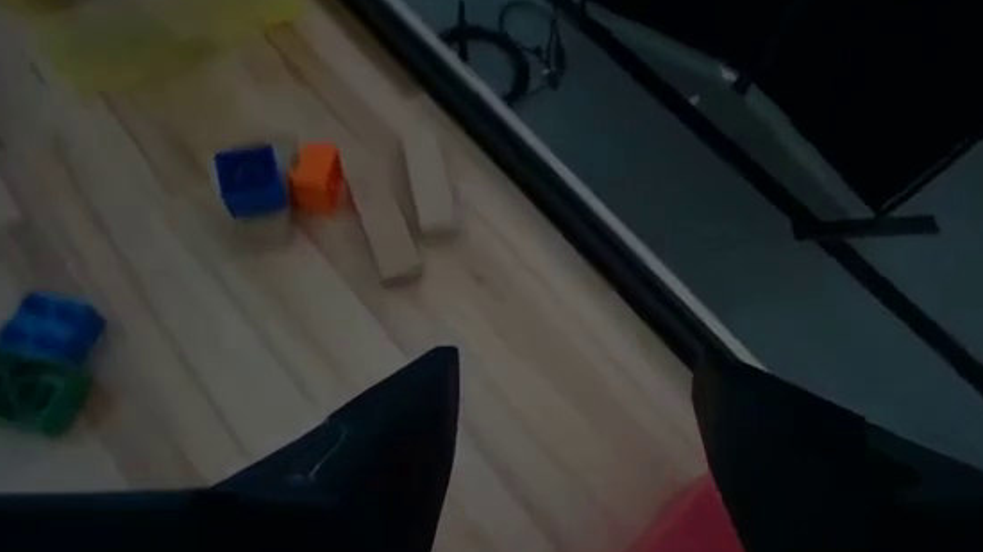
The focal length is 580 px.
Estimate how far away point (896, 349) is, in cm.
141.0
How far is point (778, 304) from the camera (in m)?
1.413
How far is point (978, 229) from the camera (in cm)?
164.0
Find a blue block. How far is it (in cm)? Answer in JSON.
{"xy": [54, 329], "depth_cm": 29.0}
